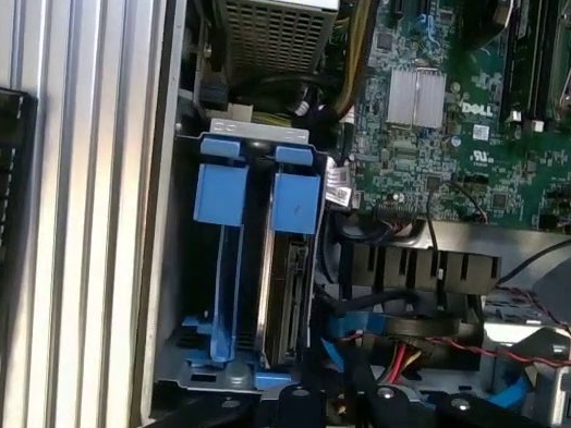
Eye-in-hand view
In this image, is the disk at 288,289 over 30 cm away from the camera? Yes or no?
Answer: No.
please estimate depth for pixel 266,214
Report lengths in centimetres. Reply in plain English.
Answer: The camera sees pixel 266,214 at a depth of 21.2 cm.
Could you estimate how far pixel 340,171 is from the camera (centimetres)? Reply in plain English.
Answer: Along the camera's viewing axis, pixel 340,171 is 27.4 cm out.
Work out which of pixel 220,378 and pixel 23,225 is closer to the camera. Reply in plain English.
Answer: Out of pixel 220,378 and pixel 23,225, closest to the camera is pixel 220,378.
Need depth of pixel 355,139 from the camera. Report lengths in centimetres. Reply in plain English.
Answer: Pixel 355,139 is at a depth of 33.9 cm.
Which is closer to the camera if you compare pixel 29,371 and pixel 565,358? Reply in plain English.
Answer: Out of pixel 29,371 and pixel 565,358, closest to the camera is pixel 565,358.
